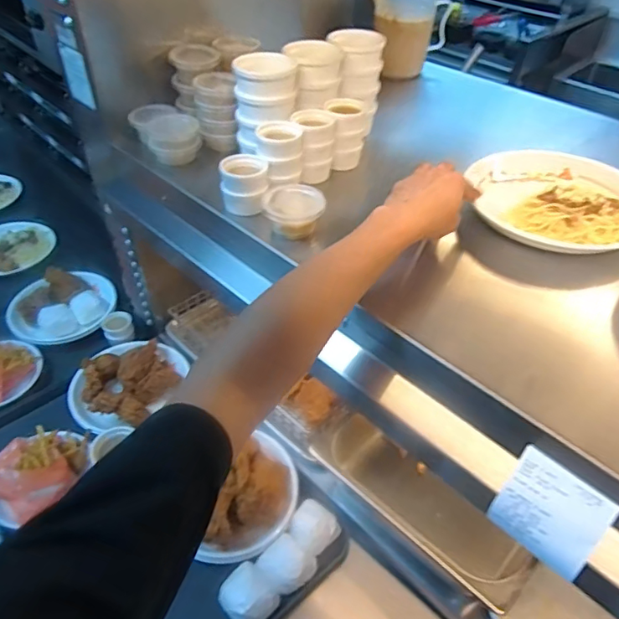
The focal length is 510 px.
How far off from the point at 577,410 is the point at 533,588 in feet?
1.332

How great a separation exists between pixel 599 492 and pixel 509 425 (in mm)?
83

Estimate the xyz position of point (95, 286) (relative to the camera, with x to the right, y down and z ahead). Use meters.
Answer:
(-0.480, -0.051, 1.135)

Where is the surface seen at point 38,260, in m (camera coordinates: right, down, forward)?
(-0.645, -0.114, 1.209)

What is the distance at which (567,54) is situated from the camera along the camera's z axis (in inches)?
81.80

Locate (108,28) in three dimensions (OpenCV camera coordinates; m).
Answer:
(-0.529, -0.735, 1.367)

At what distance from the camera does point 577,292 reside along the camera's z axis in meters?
0.589

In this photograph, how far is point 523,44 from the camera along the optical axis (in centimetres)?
188.3

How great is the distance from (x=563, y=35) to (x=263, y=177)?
6.208 feet

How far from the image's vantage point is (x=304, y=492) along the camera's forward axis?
2.604ft

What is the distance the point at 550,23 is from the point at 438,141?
138.0cm

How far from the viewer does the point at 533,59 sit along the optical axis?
193.9cm

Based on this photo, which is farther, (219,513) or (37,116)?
(37,116)

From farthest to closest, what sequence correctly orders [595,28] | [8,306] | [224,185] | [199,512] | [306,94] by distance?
[595,28], [8,306], [306,94], [224,185], [199,512]

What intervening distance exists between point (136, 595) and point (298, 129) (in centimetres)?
55.1

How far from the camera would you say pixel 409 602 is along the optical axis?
74.3 centimetres

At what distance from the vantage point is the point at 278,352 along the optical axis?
384 millimetres

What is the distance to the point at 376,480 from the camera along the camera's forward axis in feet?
2.665

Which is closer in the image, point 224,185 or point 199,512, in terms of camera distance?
point 199,512

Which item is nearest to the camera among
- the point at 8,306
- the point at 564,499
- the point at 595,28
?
the point at 564,499

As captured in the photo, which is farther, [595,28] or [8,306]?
[595,28]

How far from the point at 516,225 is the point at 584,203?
0.077 metres

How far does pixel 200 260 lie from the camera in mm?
797
